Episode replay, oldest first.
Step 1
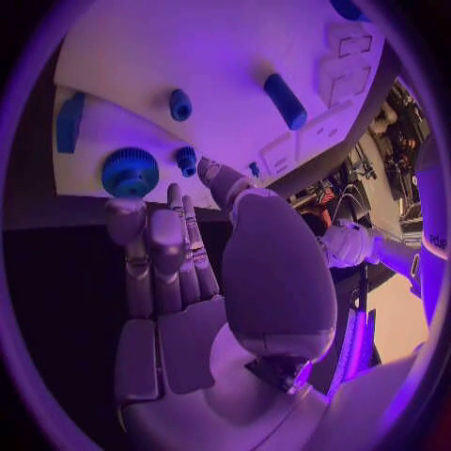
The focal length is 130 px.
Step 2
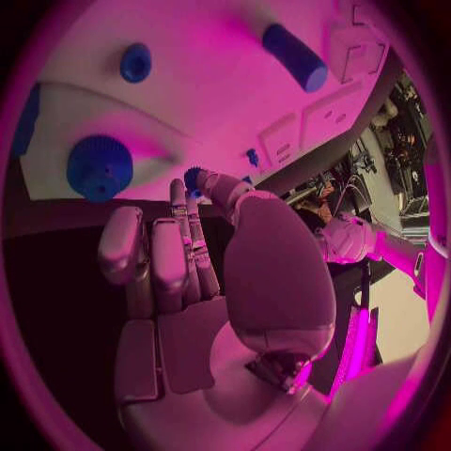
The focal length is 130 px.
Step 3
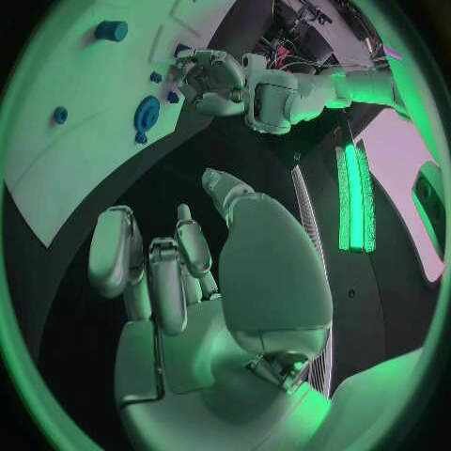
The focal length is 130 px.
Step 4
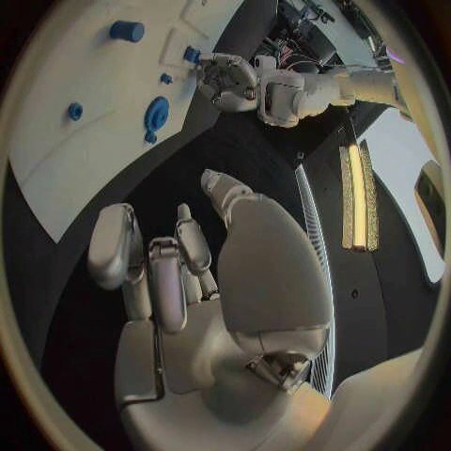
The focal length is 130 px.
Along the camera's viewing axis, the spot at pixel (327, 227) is 1.369 m out.
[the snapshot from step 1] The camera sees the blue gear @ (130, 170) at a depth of 0.097 m.
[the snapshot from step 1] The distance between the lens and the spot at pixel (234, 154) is 0.160 m.
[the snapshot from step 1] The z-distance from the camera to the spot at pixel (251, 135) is 0.134 m.
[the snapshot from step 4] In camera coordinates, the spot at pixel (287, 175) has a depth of 2.119 m.
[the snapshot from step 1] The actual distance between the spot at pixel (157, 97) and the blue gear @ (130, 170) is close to 0.065 m.
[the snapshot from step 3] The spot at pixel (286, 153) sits 2.400 m from the camera.
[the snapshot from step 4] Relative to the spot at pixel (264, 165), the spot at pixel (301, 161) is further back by 0.653 m.
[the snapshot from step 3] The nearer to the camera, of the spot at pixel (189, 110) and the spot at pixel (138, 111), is the spot at pixel (138, 111).
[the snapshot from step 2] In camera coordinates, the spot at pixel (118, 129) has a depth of 0.064 m.
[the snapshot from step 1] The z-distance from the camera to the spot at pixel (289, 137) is 0.153 m.
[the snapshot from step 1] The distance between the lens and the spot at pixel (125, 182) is 0.097 m.
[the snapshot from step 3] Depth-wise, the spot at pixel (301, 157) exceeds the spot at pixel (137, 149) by 2.093 m.
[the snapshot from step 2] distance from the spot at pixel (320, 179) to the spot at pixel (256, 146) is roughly 1.346 m
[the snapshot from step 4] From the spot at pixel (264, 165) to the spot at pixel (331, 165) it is 1.255 m.
